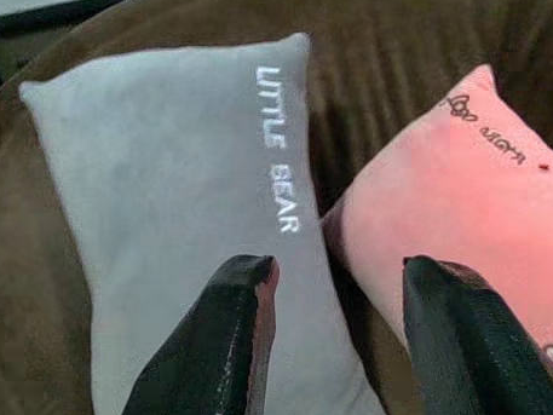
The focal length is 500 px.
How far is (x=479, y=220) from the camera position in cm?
44.5

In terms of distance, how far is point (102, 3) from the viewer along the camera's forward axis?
657 mm

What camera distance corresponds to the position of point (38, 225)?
46.0 cm

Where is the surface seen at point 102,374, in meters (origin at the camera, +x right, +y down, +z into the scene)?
(-0.149, 0.144, 0.427)

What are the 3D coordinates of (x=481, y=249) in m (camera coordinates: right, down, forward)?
(0.184, 0.038, 0.435)

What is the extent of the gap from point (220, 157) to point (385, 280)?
8.65 inches

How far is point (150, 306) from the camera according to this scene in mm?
408

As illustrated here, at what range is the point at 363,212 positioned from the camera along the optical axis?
53.8 centimetres

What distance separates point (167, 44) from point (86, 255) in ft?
0.842

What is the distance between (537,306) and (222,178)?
28.1 centimetres

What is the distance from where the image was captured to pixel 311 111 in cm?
58.7

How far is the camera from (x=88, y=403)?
1.479 ft

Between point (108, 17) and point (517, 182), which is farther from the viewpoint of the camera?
point (108, 17)

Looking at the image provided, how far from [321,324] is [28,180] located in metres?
0.301

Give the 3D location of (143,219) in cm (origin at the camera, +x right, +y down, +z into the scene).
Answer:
(-10.8, 1.0, 41.1)

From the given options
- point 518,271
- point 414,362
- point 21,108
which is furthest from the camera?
point 21,108

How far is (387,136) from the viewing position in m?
0.595

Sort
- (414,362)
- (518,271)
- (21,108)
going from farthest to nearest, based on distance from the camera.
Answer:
(21,108) > (518,271) > (414,362)

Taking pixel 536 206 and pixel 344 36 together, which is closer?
pixel 536 206

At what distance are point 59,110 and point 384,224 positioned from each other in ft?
1.073

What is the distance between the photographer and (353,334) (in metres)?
0.556

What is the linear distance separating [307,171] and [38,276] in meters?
0.263
